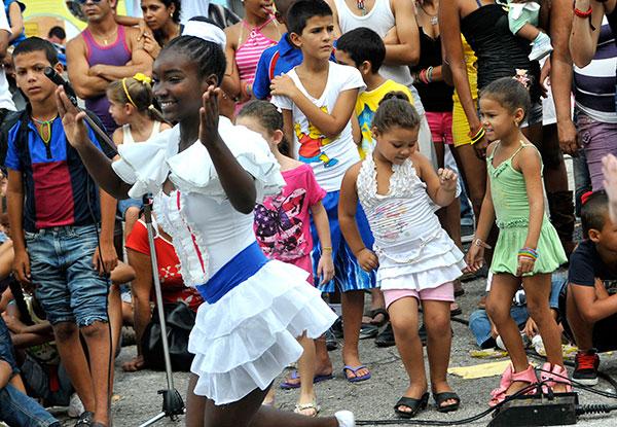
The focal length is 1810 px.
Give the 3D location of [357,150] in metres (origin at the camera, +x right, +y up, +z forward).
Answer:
(0.31, 0.39, 11.42)

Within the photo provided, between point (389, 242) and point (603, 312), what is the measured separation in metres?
1.17

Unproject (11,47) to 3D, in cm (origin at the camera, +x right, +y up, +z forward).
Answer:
(-252, 141, 1544)

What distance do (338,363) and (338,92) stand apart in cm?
167

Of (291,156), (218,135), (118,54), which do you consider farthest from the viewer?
(118,54)

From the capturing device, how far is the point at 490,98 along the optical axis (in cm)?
907

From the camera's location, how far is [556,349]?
892 cm

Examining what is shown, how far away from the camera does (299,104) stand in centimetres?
1101

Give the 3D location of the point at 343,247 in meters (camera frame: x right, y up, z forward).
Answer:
(0.22, -0.21, 11.03)

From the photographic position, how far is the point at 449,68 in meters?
11.9

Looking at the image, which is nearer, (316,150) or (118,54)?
(316,150)

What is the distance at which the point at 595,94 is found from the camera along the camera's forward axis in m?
10.9

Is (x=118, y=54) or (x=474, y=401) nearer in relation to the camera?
(x=474, y=401)

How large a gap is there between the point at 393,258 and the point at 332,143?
6.01ft

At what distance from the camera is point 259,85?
39.6ft

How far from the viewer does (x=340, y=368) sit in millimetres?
10914

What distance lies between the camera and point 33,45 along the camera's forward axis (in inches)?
407

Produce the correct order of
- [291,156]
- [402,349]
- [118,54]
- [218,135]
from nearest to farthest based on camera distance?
1. [218,135]
2. [402,349]
3. [291,156]
4. [118,54]

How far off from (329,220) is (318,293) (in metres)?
4.12

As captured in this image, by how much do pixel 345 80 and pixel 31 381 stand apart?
2623mm

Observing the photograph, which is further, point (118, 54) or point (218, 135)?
point (118, 54)

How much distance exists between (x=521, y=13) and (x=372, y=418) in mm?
2934

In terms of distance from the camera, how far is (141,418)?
33.6 ft
